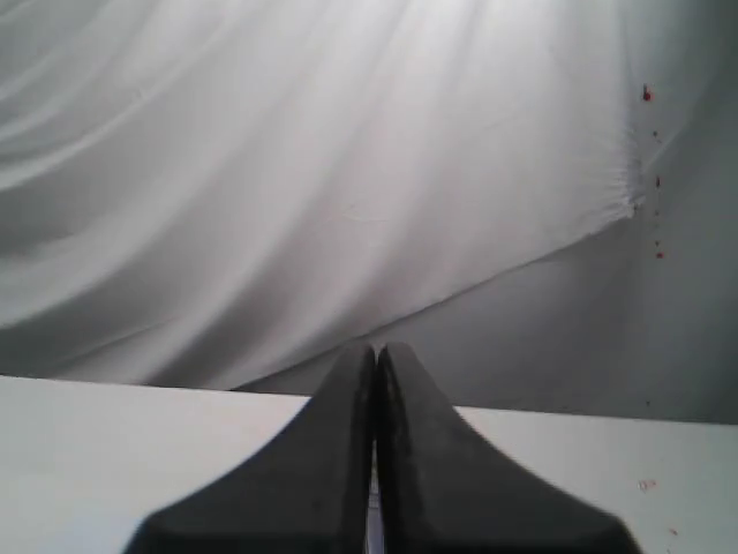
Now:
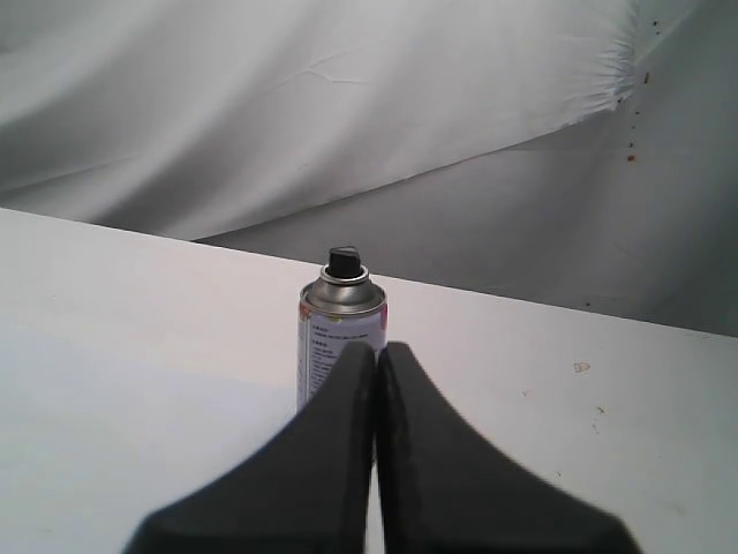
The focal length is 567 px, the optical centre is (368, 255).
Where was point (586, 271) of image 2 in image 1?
[637, 373]
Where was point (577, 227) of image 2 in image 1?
[619, 330]
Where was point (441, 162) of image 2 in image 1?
[473, 281]
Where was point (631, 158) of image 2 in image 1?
[660, 256]
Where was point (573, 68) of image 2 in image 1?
[584, 183]
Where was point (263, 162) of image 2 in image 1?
[305, 301]
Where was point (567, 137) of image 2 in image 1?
[592, 246]
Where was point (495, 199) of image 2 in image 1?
[531, 311]
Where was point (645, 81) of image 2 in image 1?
[657, 185]
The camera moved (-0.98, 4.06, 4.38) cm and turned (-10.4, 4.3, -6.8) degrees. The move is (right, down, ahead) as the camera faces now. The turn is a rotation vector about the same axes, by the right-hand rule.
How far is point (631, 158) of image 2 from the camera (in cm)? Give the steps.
Match in image 1: (660, 256)
Lens distortion: small
Without the rotation = (660, 256) rotated by (10.4, -4.3, 6.8) degrees = (615, 186)
Parallax in y = 186 - 158 = 28 px
Pixels from centre = 186 - 255 = -69 px
Depth = (focal length * move down - pixels from centre * move ahead) / parallax = (567 * 4.06 - (-69) * 4.38) / 28 = (2302.02 - (-302.22)) / 28 = 2604.24 / 28 = 93.0 cm
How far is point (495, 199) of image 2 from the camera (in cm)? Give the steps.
Match in image 1: (531, 311)
Lens distortion: small
Without the rotation = (531, 311) rotated by (10.4, -4.3, 6.8) degrees = (484, 224)
Parallax in y = 224 - 199 = 25 px
Pixels from centre = 224 - 255 = -31 px
Depth = (focal length * move down - pixels from centre * move ahead) / parallax = (567 * 4.06 - (-31) * 4.38) / 25 = (2302.02 - (-135.78)) / 25 = 2437.8 / 25 = 97.5 cm
